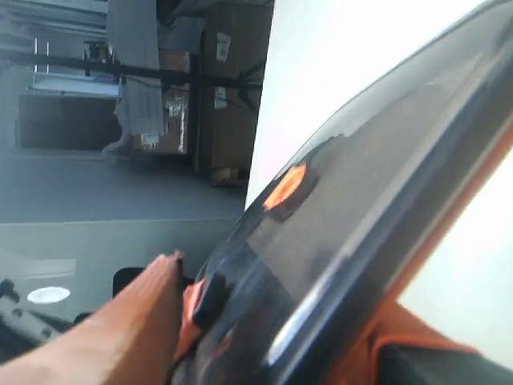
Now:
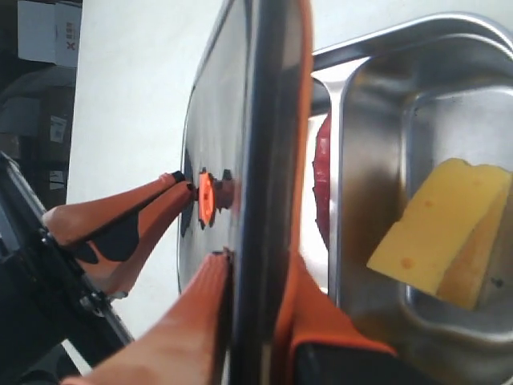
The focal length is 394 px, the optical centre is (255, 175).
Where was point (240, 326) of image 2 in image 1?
moved
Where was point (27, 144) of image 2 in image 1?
[196, 62]
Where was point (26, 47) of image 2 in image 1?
out of view
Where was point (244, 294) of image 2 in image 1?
moved
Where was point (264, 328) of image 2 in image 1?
moved
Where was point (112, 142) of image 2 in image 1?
[339, 30]
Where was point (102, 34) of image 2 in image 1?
out of view
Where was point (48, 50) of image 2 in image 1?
out of view
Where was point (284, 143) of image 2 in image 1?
moved
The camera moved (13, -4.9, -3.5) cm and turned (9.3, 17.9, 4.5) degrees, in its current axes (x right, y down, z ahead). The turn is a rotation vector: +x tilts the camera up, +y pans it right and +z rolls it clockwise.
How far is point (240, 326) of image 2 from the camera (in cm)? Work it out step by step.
In image 1: it moved, so can't triangulate
Depth by eye ≈ 7.2 cm
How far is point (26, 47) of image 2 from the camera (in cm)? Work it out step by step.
In image 1: out of view, so can't triangulate
Depth by eye ≈ 131.6 cm
